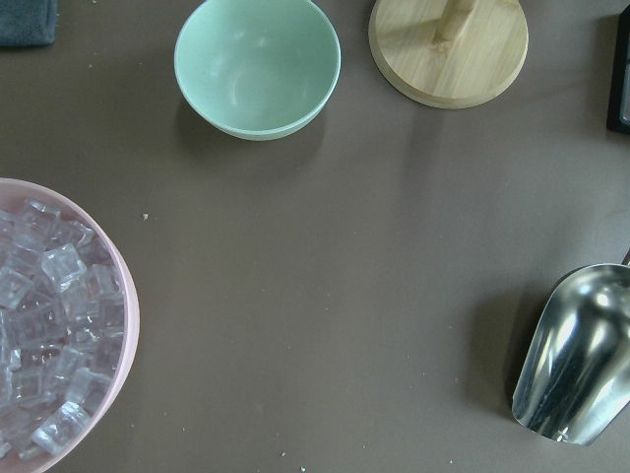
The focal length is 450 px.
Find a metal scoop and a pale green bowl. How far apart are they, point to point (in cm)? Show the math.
Metal scoop: at (572, 389), depth ≈ 35.6 cm
Pale green bowl: at (259, 61), depth ≈ 41.4 cm
Difference in the image plane ≈ 37.6 cm
Depth difference = 41.4 - 35.6 = 5.8 cm
Distance = √(difference in the image plane² + depth difference²) = √(37.6² + 5.8²) = 38.0 cm
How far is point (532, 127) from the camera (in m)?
0.421
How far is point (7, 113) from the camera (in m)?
0.415
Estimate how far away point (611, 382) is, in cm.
35.4
